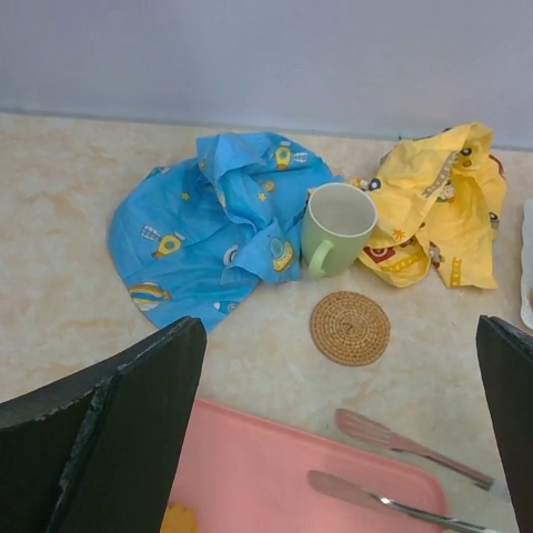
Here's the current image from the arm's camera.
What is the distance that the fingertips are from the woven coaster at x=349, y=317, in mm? 440mm.
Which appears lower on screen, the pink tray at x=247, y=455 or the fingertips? The pink tray at x=247, y=455.
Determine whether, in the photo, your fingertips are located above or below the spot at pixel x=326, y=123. Below.
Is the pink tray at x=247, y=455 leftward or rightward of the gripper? Left.
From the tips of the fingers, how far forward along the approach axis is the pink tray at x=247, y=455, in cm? 8.1cm.
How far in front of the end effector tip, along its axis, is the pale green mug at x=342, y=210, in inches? 13.7in.
